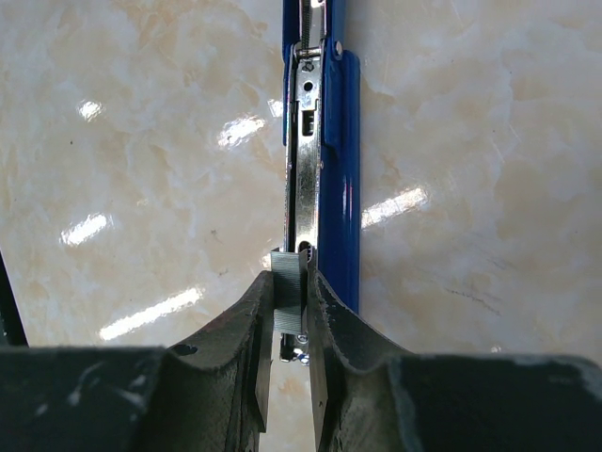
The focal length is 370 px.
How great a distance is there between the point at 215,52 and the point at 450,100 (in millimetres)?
129

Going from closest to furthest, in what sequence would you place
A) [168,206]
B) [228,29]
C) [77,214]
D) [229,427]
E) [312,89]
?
[229,427], [312,89], [228,29], [168,206], [77,214]

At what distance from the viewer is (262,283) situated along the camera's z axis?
0.409ft

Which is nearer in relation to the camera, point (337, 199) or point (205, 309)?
point (337, 199)

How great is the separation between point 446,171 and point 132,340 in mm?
215

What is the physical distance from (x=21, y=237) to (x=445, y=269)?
30.3cm

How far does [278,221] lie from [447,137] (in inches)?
3.57

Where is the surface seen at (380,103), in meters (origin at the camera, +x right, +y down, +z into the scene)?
(0.037, -0.059, 0.172)

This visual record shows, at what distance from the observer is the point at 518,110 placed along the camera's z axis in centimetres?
15.1

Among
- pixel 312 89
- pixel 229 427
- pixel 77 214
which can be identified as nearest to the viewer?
pixel 229 427

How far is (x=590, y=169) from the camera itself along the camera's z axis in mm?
142

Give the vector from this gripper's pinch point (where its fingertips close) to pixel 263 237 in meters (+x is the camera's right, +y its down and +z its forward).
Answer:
(-0.016, -0.016, 0.050)

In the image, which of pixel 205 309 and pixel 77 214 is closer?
pixel 205 309

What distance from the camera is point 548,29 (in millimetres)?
145

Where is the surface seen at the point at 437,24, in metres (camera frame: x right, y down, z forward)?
(0.060, -0.090, 0.161)

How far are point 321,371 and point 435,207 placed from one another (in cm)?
10.7

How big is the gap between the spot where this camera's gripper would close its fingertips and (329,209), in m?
0.038

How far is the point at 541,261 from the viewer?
5.91 inches

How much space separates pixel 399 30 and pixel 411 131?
4.7 centimetres

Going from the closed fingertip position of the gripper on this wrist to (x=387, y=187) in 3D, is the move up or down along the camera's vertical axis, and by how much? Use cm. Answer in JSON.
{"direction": "up", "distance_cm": 3.9}

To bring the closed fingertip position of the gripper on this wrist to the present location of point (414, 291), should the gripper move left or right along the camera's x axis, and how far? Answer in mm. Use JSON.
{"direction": "right", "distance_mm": 56}

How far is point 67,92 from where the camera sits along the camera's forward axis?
253 millimetres

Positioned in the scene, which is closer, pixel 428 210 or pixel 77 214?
pixel 428 210

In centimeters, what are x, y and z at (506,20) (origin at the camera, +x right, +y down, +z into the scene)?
(8.5, -8.6, 15.1)

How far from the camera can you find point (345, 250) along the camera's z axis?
6.75 inches

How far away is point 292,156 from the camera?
0.523 ft

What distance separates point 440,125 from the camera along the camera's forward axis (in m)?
0.162
